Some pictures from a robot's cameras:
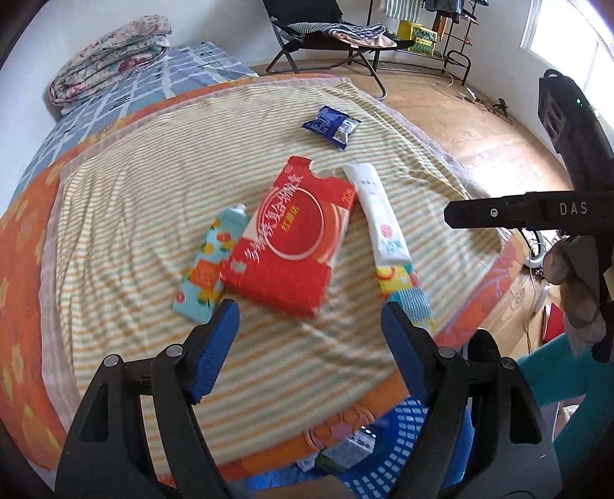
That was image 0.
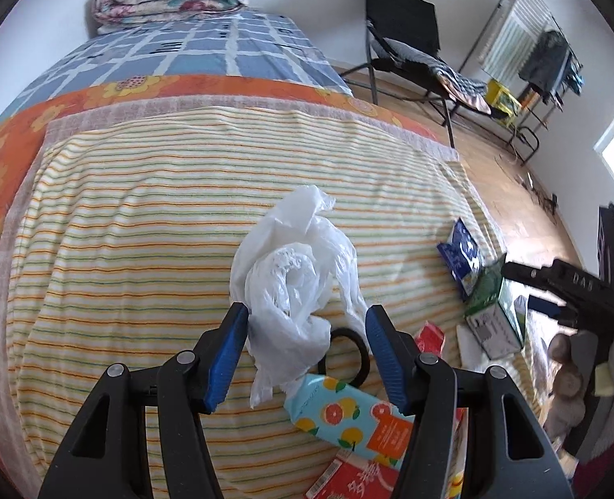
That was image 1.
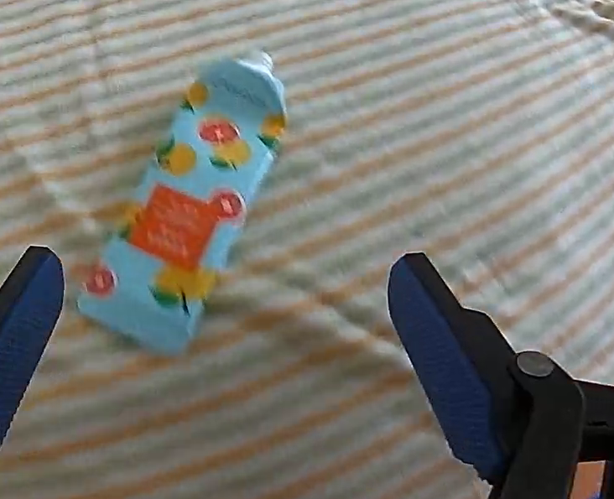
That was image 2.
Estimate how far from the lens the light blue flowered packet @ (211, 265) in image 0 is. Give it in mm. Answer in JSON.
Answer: {"result_mm": 181}
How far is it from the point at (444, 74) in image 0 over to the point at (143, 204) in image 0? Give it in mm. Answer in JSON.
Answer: {"result_mm": 3147}
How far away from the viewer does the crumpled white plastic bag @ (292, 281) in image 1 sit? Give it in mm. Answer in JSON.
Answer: {"result_mm": 112}
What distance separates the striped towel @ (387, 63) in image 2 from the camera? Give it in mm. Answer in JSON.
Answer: {"result_mm": 203}
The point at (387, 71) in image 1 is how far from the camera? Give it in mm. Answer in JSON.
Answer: {"result_mm": 788}
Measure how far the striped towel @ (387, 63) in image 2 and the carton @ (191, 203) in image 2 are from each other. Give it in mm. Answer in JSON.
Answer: {"result_mm": 103}
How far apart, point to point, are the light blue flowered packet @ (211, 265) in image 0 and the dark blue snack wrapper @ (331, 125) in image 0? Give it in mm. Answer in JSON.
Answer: {"result_mm": 237}
